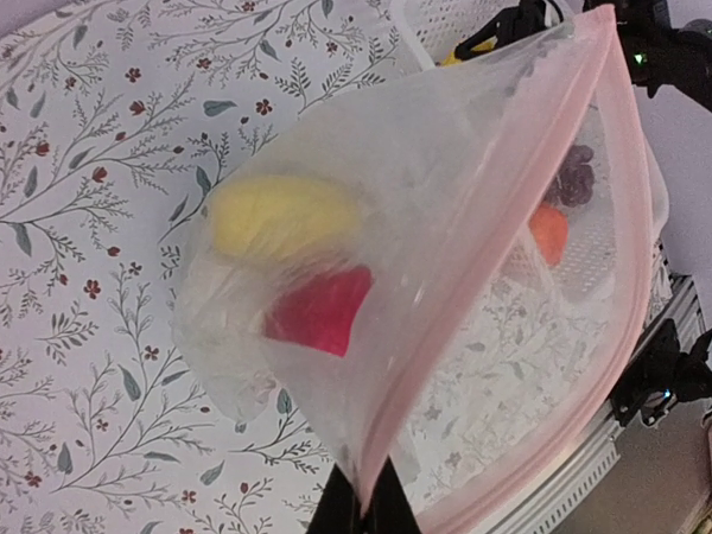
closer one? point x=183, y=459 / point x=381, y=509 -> That would be point x=381, y=509.
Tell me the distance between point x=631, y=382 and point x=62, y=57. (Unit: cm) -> The distance is about 82.2 cm.
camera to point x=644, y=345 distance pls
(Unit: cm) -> Maybe 49.8 cm.
